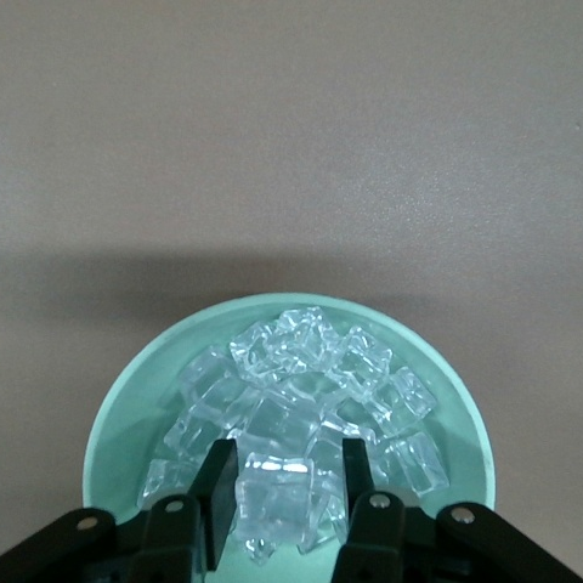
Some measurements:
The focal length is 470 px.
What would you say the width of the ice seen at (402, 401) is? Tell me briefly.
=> 2.2 cm, roughly.
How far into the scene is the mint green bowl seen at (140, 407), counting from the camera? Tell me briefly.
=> Roughly 16.5 cm from the viewpoint.
